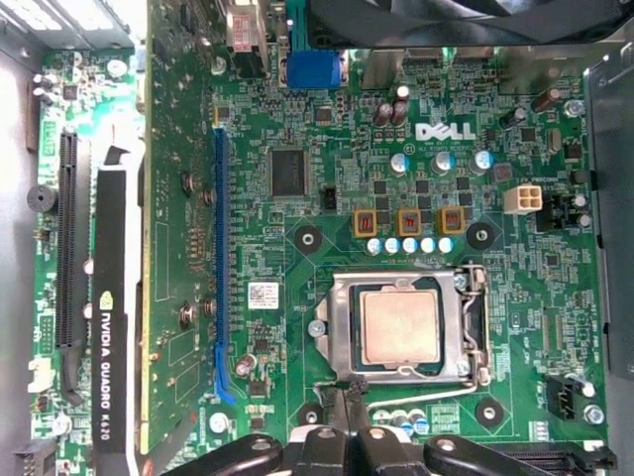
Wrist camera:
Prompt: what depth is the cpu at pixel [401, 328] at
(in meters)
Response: Close to 0.161 meters.

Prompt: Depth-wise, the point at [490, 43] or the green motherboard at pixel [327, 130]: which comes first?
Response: It's the point at [490, 43].

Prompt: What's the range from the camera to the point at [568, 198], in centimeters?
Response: The depth is 16.3 centimeters.

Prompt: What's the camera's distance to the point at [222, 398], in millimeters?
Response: About 152 millimeters.

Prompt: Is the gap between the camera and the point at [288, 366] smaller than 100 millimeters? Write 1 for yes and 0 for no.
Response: 0

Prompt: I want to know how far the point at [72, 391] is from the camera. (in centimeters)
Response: I'd say 15.3 centimeters.

